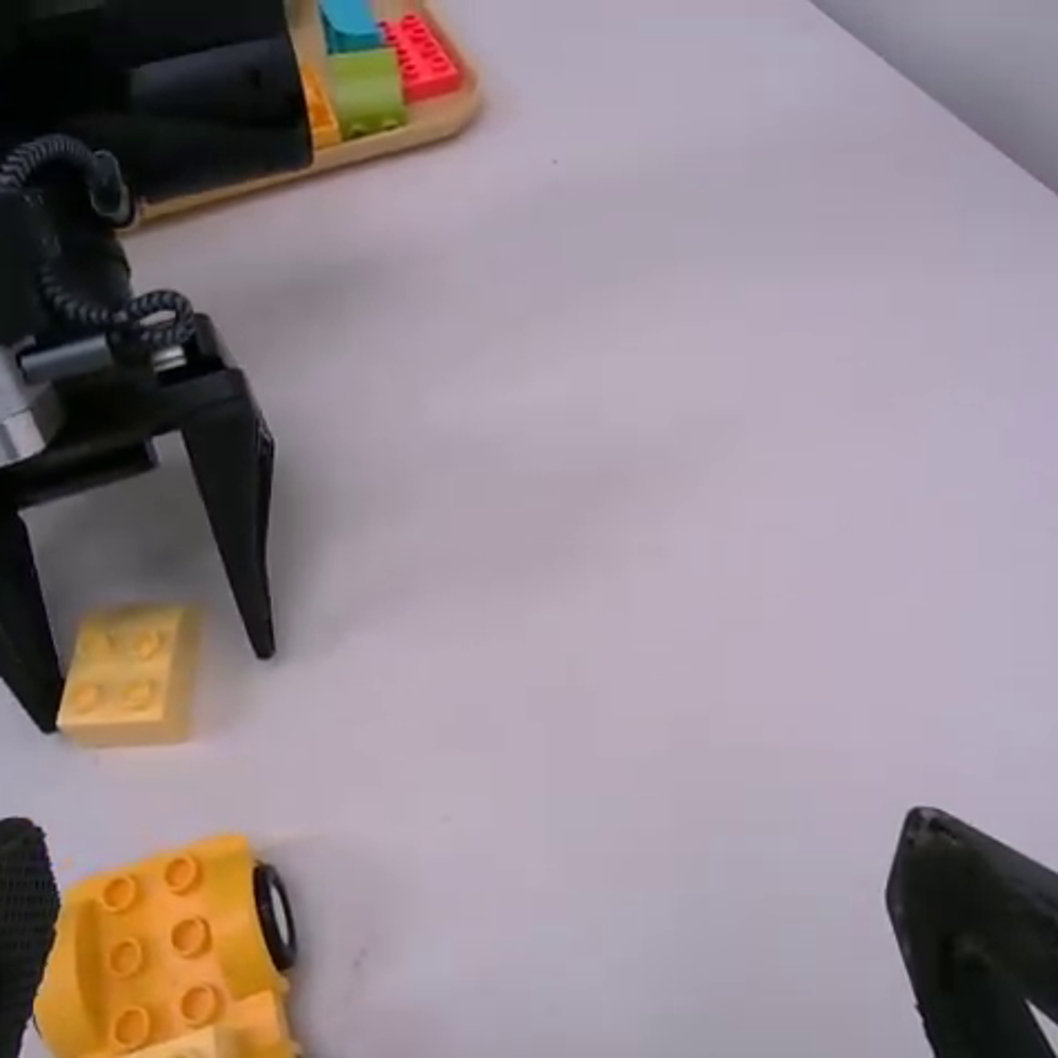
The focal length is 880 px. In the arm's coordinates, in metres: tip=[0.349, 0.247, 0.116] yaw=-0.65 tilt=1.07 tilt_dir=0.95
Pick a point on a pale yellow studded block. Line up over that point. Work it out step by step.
Pale yellow studded block: at (136, 654)
Where the gripper would land: (506, 1028)
Gap right in the image ≈ -0.108 m
Gap up in the image ≈ 0.099 m
Image right, in the arm's axes = (cos(yaw), sin(yaw)) = (cos(-0.65), sin(-0.65)) = (0.796, -0.605)
Image up, in the arm's axes = (-sin(yaw), cos(yaw)) = (0.605, 0.796)
Move = gap right × image right + gap up × image up = -0.108 × (0.796, -0.605) + 0.099 × (0.605, 0.796) = (-0.026, 0.144) m
Goal = tip + move = (0.349, 0.247) + (-0.026, 0.144) = (0.323, 0.391) m
Distance to move = √((-0.026)² + 0.144²) = 0.146 m
Lined up to begin with (within 0.02 m)? 0.146 ≥ 0.02, so no
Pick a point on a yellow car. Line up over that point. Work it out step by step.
Yellow car: at (176, 945)
Where the gripper would land: (506, 1028)
Gap right in the image ≈ -0.081 m
Gap up in the image ≈ 0.017 m
Image right, in the arm's axes = (cos(yaw), sin(yaw)) = (cos(-0.65), sin(-0.65)) = (0.796, -0.605)
Image up, in the arm's axes = (-sin(yaw), cos(yaw)) = (0.605, 0.796)
Move = gap right × image right + gap up × image up = -0.081 × (0.796, -0.605) + 0.017 × (0.605, 0.796) = (-0.054, 0.063) m
Goal = tip + move = (0.349, 0.247) + (-0.054, 0.063) = (0.295, 0.310) m
Distance to move = √((-0.054)² + 0.063²) = 0.083 m
Lined up to begin with (within 0.02 m)? 0.083 ≥ 0.02, so no
